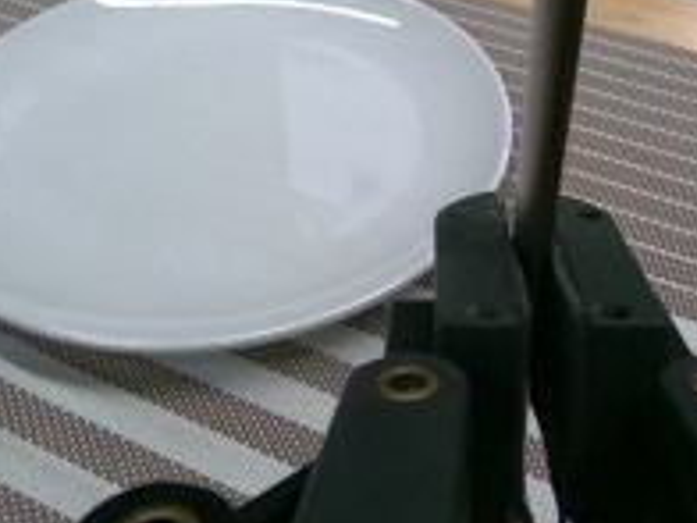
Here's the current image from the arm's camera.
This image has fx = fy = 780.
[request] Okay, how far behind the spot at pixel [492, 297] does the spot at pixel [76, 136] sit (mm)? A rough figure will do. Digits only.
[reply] 209
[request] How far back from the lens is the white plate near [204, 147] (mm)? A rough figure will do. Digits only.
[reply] 282
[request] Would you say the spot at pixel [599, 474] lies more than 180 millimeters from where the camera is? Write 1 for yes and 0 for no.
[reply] 0
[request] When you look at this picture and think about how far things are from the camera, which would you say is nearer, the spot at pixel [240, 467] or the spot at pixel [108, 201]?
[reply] spot at pixel [240, 467]
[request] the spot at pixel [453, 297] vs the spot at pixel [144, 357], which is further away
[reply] spot at pixel [144, 357]
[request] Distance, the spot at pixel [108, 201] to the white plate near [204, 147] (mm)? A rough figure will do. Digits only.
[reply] 38
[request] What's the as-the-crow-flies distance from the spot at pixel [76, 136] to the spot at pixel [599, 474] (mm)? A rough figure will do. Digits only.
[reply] 253
